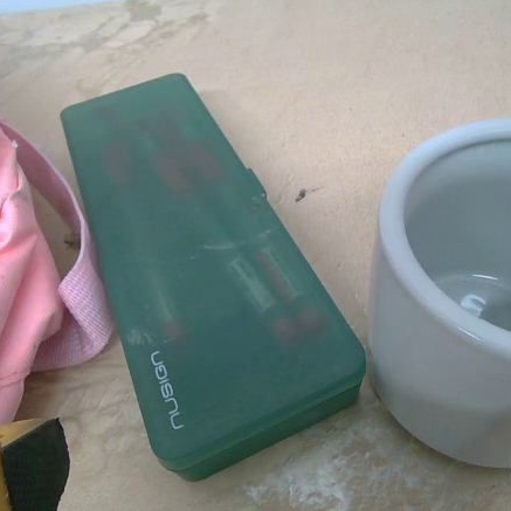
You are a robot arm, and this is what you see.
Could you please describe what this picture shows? A translucent green plastic case lies on a worn, light-coloured surface between a pink fabric item with a strap and a white ceramic cup, with part of a black and yellow object in the lower left corner.
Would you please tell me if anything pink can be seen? Yes, there is a pink fabric item with a strap on the left.
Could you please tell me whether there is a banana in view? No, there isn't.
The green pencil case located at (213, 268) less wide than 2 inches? Nope.
